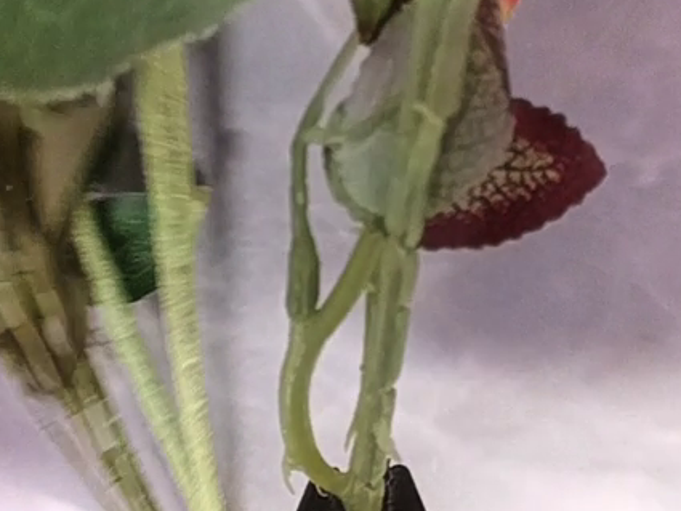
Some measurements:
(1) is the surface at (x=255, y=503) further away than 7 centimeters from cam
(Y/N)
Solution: Y
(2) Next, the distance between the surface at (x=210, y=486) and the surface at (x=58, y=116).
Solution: about 10.4 centimeters
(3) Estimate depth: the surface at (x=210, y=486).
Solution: about 14.2 centimeters
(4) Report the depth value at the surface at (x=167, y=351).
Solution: about 15.5 centimeters
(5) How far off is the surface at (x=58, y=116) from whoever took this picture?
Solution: about 9.8 centimeters
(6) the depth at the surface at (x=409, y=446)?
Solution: about 12.8 centimeters
